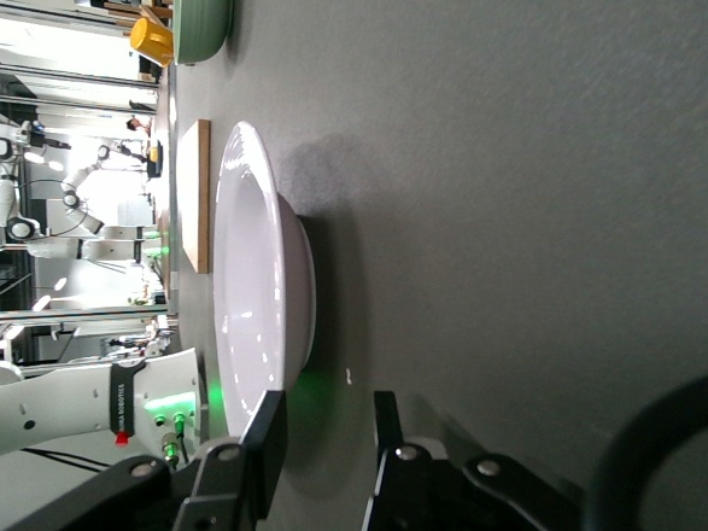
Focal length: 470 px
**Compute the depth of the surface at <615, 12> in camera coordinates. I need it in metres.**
0.097 metres

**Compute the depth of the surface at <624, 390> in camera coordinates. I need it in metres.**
0.097 metres

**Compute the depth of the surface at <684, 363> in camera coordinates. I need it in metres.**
0.086 metres

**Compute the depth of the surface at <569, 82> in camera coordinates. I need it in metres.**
0.108 metres

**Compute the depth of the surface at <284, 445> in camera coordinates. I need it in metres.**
0.156 metres

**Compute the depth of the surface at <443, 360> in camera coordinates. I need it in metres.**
0.155 metres

